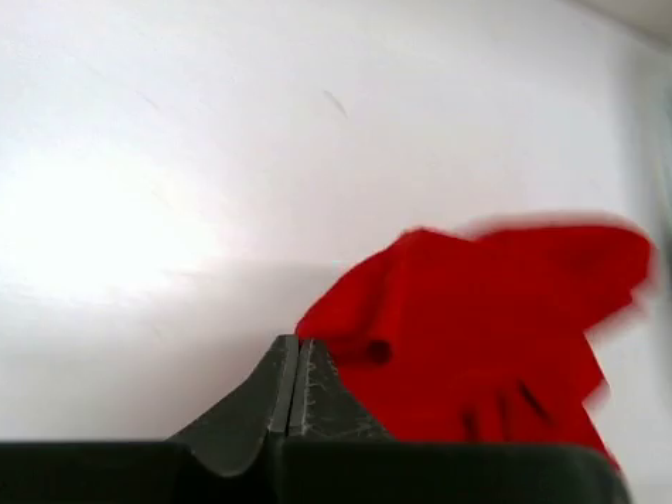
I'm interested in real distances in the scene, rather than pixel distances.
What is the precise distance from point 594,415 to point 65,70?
0.447 m

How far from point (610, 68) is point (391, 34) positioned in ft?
0.821

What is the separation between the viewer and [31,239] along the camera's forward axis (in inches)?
11.08

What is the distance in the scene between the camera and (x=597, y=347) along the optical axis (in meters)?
0.459

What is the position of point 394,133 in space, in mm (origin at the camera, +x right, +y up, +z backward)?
(41, 84, -405)

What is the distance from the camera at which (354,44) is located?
0.404 meters

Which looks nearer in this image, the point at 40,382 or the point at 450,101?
the point at 40,382

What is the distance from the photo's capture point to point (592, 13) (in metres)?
0.545

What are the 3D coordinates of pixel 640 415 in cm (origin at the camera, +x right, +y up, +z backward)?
(25.9, -13.9, -46.8)

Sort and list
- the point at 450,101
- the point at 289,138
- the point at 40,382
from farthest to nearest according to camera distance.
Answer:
1. the point at 450,101
2. the point at 289,138
3. the point at 40,382

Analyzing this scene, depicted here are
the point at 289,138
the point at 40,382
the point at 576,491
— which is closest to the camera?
the point at 576,491

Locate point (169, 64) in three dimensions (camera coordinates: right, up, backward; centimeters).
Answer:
(-10.0, 11.2, -33.7)

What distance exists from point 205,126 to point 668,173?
0.440 m

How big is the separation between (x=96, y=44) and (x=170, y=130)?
0.203 ft

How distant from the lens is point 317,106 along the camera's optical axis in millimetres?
379

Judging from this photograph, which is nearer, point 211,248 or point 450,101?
point 211,248

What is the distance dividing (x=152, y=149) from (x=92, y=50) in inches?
2.52

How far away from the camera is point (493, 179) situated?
17.36 inches

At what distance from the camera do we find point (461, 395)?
0.333m

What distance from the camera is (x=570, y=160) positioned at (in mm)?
488

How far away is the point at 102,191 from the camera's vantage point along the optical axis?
0.303 metres

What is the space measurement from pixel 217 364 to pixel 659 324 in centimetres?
40.8
